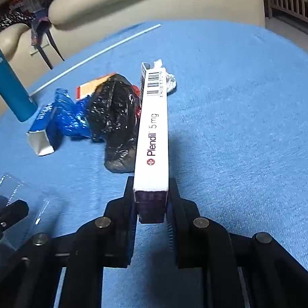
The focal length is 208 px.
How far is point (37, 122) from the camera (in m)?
0.31
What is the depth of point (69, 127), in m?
0.30
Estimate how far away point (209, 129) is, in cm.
26.3
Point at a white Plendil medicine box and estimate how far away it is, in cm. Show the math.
Pixel: (152, 133)
Edge pixels: (137, 143), (168, 145)
Apparent size = sqrt((168 - 137)^2 + (145 - 143)^2) = 31 px
Real size ≈ 1.7 cm
Depth = focal length * real size / apparent size = 208 * 1.7 / 31 = 11.4 cm
